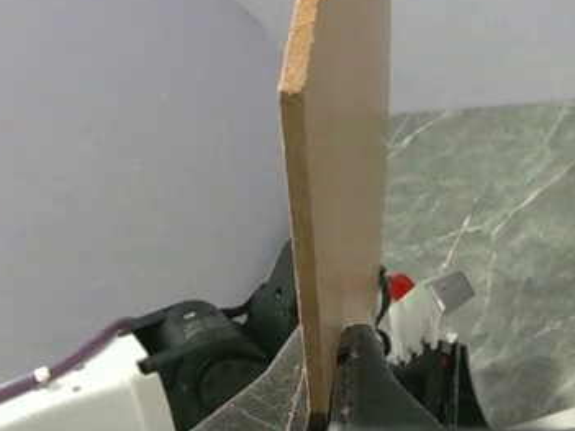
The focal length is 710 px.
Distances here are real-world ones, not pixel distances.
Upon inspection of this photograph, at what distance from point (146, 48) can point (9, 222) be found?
24.5 cm

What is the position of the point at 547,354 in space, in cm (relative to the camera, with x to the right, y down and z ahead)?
(21.2, 11.3, 55.5)

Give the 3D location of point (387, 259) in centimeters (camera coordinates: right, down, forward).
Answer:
(10.9, 4.8, 76.0)

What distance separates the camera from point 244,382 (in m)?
0.428

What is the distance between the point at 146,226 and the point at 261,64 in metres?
0.258

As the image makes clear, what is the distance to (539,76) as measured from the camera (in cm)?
69.7

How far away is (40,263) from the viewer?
772 mm

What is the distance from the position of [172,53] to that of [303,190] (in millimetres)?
798

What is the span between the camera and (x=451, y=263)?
2.262 ft

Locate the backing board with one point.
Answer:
[339,104]

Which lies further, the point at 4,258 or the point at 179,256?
the point at 179,256

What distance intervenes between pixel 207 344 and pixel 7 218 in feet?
1.358

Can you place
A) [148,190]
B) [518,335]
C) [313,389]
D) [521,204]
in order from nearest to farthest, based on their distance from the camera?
[313,389], [518,335], [521,204], [148,190]

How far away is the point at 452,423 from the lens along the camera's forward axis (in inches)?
19.43

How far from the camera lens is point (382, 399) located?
3.78 inches

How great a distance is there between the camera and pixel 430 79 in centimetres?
80.7

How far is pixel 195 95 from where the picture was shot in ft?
2.861

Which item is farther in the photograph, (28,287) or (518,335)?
(28,287)
